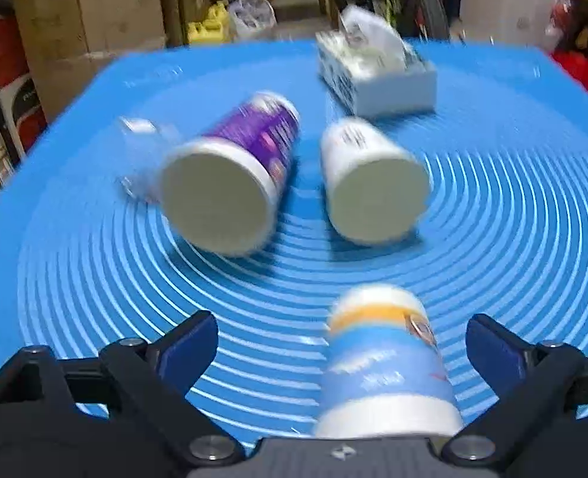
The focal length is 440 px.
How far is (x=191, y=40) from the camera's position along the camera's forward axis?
1480 millimetres

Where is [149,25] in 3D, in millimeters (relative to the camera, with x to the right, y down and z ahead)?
(-453, -631, 1179)

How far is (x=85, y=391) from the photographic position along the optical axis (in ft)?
0.31

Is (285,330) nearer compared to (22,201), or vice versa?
(285,330)

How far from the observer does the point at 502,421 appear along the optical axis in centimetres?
6.4

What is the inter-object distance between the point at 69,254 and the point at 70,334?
0.265 ft

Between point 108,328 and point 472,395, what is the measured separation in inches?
8.69

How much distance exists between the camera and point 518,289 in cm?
26.0

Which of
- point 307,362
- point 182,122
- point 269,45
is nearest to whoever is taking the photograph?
point 307,362

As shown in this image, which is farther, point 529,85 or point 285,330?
point 529,85

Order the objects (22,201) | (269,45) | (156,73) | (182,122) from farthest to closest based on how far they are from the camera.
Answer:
1. (269,45)
2. (156,73)
3. (182,122)
4. (22,201)

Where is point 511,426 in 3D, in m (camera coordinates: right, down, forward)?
(0.035, 0.032, 0.063)

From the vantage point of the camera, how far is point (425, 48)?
22.74 inches

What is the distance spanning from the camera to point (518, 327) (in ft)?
0.79

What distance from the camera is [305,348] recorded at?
0.25 m

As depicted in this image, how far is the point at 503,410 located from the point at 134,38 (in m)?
1.31

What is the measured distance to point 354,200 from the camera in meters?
0.28

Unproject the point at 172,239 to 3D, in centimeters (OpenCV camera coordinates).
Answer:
(-9.0, 0.1, 32.0)

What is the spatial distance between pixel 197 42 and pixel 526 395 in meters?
1.65

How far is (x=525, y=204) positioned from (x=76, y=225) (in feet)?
1.21

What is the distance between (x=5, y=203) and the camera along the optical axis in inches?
14.70

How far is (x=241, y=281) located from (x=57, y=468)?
0.771 ft
